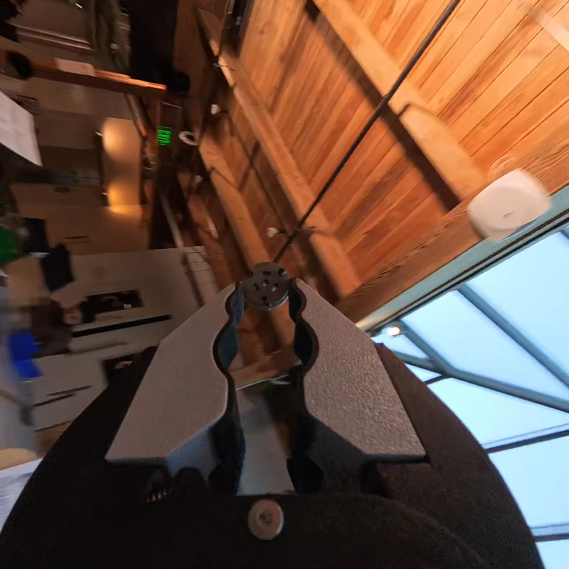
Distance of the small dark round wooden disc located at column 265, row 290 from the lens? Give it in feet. 0.5 ft
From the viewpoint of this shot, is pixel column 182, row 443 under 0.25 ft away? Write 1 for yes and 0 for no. 1
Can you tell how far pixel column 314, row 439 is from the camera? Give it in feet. 0.2 ft
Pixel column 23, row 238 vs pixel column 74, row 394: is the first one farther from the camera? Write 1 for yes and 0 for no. 0
